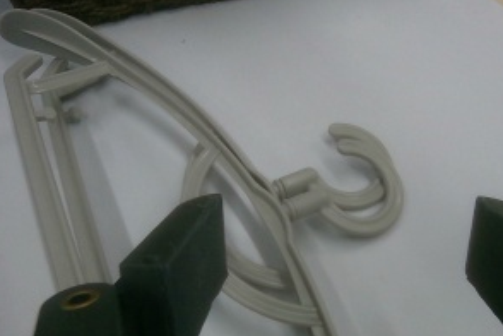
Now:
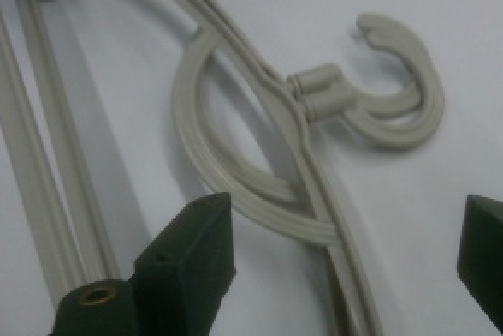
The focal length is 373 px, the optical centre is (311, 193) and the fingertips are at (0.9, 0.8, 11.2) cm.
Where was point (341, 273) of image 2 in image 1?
out of view
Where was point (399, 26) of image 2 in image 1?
[363, 133]
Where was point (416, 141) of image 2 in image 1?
[382, 228]
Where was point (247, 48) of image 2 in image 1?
[238, 159]
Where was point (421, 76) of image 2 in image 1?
[384, 173]
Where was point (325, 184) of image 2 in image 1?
[306, 272]
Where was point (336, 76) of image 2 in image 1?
[313, 178]
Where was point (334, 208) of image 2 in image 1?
[314, 292]
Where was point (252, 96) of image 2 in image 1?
[246, 200]
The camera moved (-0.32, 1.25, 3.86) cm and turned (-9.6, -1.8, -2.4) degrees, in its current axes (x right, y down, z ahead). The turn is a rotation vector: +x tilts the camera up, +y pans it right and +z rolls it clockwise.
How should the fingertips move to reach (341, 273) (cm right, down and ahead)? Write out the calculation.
Same point in image 1: out of view, so can't triangulate
Estimated depth ≈ 15.2 cm
Right of the camera = (x - centre x) · depth / focal length = (341 - 311) · 15.2 / 373 = 1.2 cm
Down from the camera = (y - centre y) · depth / focal length = (273 - 193) · 15.2 / 373 = 3.3 cm
Offset = (right, down, depth) - fingertips = (1.2, 3.3, 15.2) - (0.9, 0.8, 11.2) = (0.3, 2.5, 4.0) cm
Would the fingertips close on that exact spot? no
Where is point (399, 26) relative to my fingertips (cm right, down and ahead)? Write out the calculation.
Same point in image 1: (363, 133)
Lens distortion: small
Without the rotation = (363, 133) rotated by (9.6, 1.8, 2.4) degrees = (381, 69)
Disparity in y = 69 - 26 = 43 px
Pixels from centre = 69 - 193 = -124 px
Depth = (focal length · move down - pixels from centre · move ahead) / disparity = (373 · 1.25 - (-124) · 3.86) / 43 = (466.25 - (-478.64)) / 43 = 944.89 / 43 = 22.0 cm
Right of the camera = (x - centre x) · depth / focal length = (399 - 311) · 22.0 / 373 = 5.2 cm
Down from the camera = (y - centre y) · depth / focal length = (26 - 193) · 22.0 / 373 = -9.8 cm
Offset = (right, down, depth) - fingertips = (5.2, -9.8, 22.0) - (0.9, 0.8, 11.2) = (4.3, -10.6, 10.8) cm
Would the fingertips close on that exact spot? no
